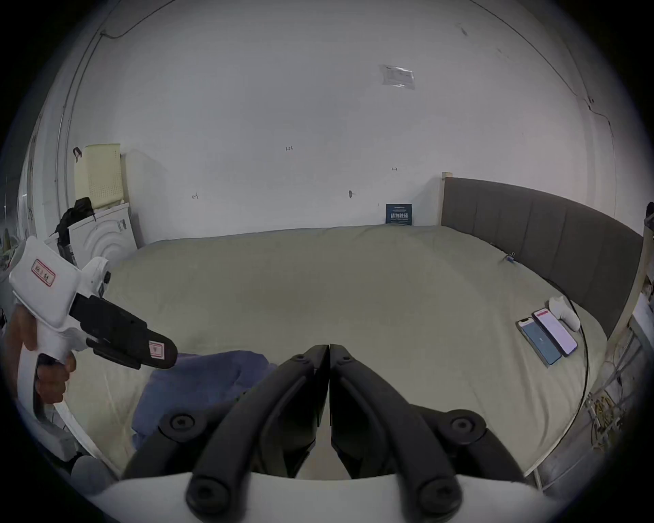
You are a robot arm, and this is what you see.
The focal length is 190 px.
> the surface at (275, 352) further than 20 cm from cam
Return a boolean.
true
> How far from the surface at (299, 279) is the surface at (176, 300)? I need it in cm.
The actual distance between the surface at (176, 300) and the surface at (299, 279) is close to 35.9 cm.
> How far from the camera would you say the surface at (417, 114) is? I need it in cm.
Seen from the camera, the surface at (417, 114) lies at a depth of 87.5 cm.
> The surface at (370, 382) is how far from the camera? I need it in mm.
Seen from the camera, the surface at (370, 382) lies at a depth of 65 mm.
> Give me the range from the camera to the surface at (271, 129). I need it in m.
The z-distance from the camera to the surface at (271, 129) is 0.892 m.
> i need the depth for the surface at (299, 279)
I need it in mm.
The z-distance from the camera to the surface at (299, 279) is 522 mm.
